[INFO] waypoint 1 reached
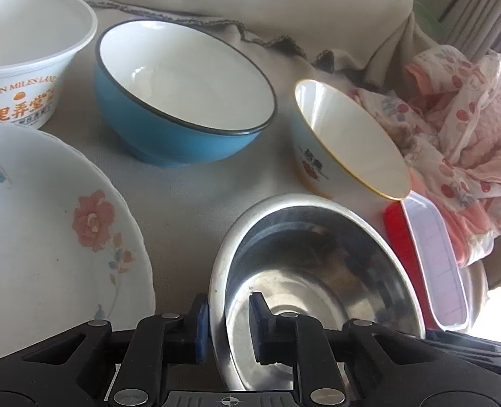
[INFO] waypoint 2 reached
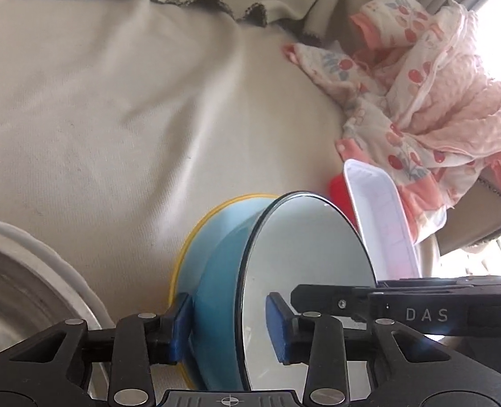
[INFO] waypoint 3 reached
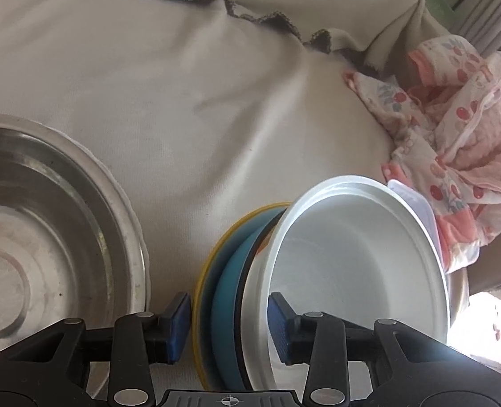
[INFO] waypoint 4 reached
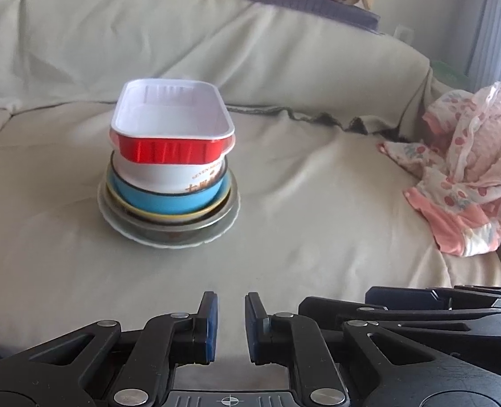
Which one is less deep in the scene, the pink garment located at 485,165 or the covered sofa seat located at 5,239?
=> the covered sofa seat
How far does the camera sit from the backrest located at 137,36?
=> 25.6 inches
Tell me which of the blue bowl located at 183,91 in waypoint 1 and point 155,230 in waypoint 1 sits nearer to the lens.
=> point 155,230 in waypoint 1
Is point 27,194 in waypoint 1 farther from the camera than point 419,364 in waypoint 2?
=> yes
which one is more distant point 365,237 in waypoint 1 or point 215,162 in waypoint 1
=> point 215,162 in waypoint 1
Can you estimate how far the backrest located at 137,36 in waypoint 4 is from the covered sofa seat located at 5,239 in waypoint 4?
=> 20.6 inches
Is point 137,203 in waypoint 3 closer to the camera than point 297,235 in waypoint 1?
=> no
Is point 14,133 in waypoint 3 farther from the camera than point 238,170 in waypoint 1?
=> no
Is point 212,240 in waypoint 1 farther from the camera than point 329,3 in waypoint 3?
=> no
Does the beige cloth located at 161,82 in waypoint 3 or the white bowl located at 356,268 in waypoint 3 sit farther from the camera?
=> the beige cloth
